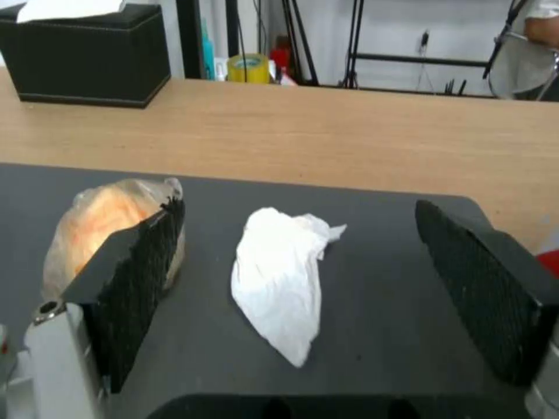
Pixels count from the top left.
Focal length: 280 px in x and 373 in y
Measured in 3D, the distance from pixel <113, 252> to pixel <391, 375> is 0.176m.
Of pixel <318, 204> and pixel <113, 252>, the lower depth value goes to pixel <113, 252>.
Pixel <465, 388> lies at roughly 0.182m from the camera.
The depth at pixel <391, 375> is 0.187m.
